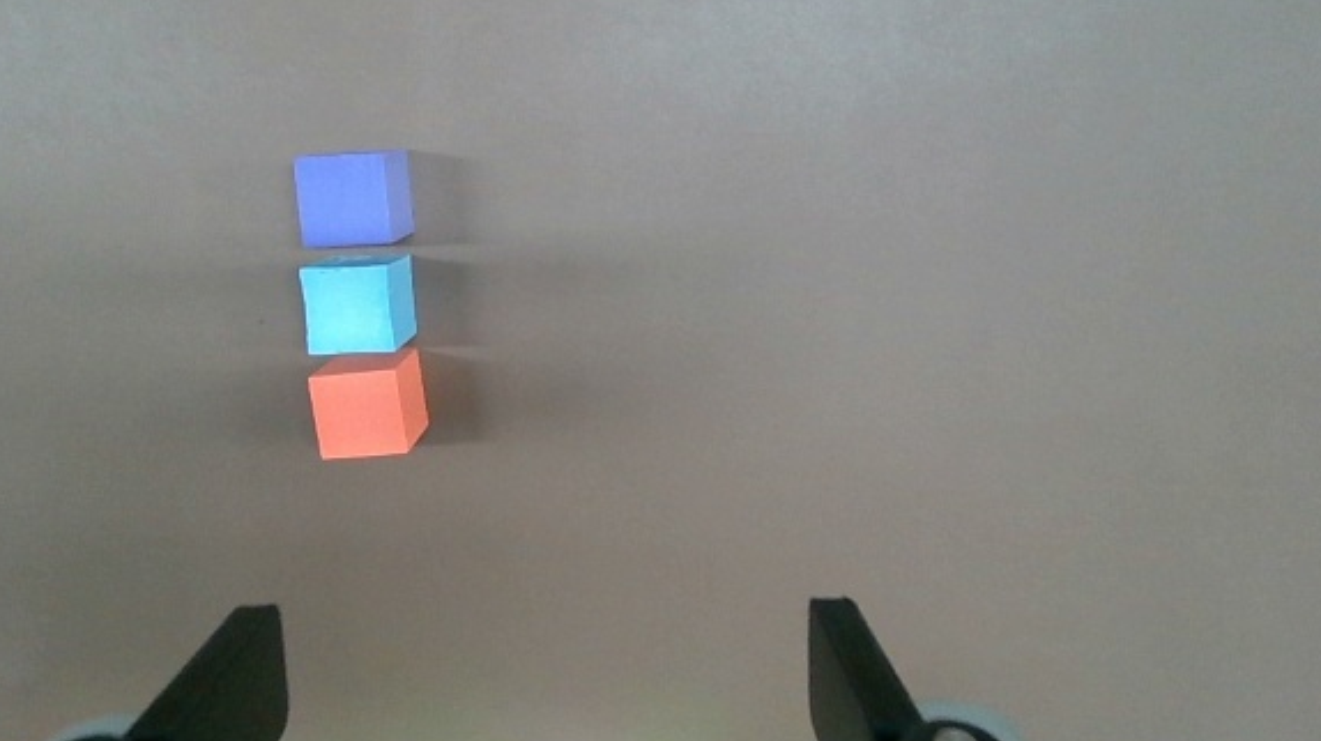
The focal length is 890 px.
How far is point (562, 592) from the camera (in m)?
0.70
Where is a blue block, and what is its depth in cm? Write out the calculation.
Location: (353, 196)
Edge pixels: (299, 203), (411, 194)
Apparent size = sqrt((411 - 299)^2 + (203 - 194)^2) = 112 px
Real size ≈ 7.5 cm
Distance = focal length * real size / apparent size = 890 * 7.5 / 112 = 59.6 cm
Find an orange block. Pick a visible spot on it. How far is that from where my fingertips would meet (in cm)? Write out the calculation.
Where the fingertips would meet: at (547, 615), depth ≈ 16.4 cm
Orange block: at (367, 396), depth ≈ 60.8 cm
Forward = object depth - fingertip depth = 60.8 - 16.4 = 44.4 cm
Right of the fingertips ≈ -15.3 cm
Down from the fingertips ≈ 1.2 cm
Total distance = sqrt(forward^2 + right^2 + down^2) = sqrt(44.4^2 + (-15.3)^2 + 1.2^2) = 47.0 cm
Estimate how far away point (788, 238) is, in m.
0.63
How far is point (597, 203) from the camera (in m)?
0.64
